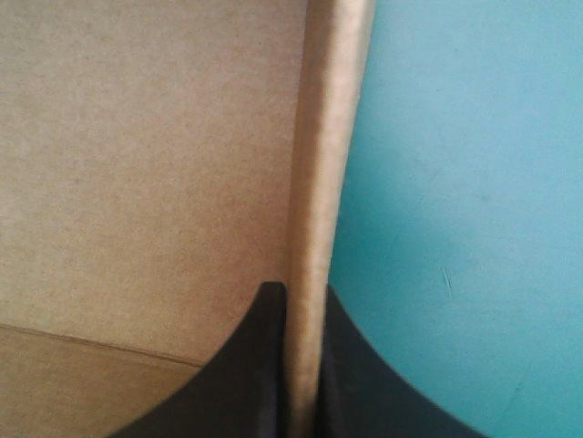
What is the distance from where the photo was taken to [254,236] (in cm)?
18.3

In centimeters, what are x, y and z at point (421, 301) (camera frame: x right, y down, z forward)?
(5.7, 4.5, 19.6)

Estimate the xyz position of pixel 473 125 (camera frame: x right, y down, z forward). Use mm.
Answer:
(75, -30, 187)

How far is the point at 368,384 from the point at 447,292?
13.2 cm

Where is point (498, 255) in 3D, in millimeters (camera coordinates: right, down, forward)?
(87, 24, 189)

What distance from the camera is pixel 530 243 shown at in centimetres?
18.7

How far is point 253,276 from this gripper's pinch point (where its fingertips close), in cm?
6.5

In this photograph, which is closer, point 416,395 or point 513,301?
point 416,395

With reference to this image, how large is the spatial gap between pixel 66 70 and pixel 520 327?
0.218 meters

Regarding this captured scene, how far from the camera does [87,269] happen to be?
0.200 meters

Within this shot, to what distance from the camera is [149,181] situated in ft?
0.622

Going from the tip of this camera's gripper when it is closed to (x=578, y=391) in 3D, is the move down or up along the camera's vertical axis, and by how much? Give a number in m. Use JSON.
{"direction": "down", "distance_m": 0.048}

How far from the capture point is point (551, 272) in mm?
186

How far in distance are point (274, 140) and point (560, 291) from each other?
132 millimetres

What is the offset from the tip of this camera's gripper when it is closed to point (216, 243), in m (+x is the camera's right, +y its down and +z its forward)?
(-0.032, -0.013, 0.065)

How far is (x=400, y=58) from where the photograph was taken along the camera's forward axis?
0.189 meters

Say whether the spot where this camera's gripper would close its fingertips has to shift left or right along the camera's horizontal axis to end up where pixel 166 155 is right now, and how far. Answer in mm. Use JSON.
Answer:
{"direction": "left", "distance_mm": 53}

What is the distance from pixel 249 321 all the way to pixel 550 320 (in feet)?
0.493

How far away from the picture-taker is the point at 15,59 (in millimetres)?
192

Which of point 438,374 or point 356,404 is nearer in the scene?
point 356,404

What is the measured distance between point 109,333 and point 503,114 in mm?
192

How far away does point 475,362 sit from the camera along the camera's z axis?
194mm

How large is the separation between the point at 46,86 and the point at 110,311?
0.329ft

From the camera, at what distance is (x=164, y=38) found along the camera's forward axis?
17.9 centimetres
